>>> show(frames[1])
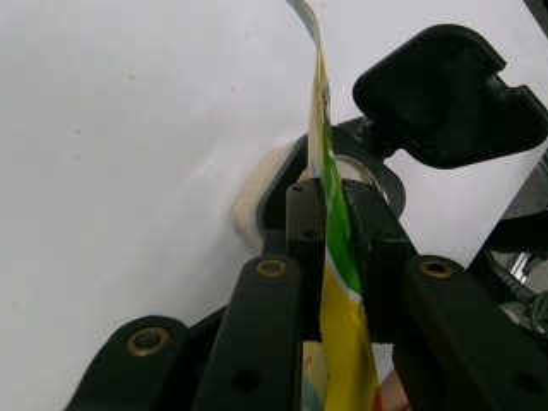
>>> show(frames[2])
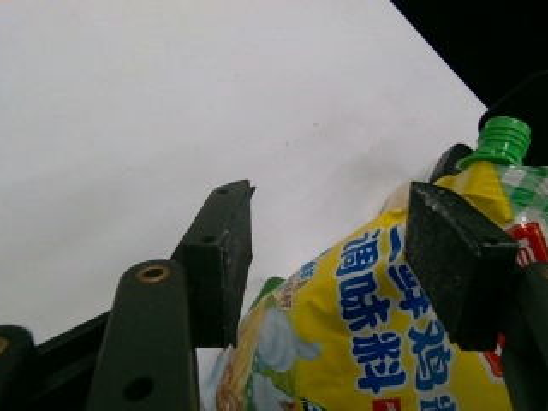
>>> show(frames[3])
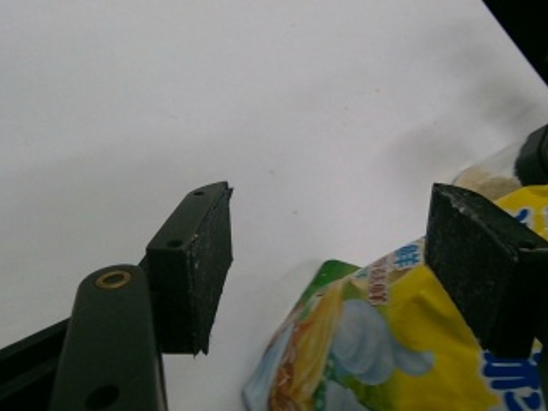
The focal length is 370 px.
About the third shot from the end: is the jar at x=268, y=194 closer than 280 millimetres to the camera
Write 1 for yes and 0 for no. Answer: 1
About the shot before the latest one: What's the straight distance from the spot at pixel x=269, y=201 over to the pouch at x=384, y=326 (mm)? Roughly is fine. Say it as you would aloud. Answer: One hundred seventy-four millimetres
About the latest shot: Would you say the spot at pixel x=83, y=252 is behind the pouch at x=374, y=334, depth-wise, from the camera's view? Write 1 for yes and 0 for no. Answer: 1
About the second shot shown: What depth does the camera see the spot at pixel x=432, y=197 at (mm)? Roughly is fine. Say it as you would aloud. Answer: Ninety-three millimetres
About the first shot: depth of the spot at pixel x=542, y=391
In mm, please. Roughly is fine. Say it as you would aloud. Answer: Forty-five millimetres
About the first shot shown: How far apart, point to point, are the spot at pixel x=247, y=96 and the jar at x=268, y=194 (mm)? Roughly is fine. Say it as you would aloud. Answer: One hundred six millimetres
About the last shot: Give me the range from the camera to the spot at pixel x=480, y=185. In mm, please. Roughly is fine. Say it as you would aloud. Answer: Two hundred seventy-one millimetres
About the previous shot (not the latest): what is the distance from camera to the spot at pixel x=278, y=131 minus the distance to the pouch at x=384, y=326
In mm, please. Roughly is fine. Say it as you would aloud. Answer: Two hundred one millimetres
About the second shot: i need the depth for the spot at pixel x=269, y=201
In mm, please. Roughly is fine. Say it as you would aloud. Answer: Three hundred millimetres
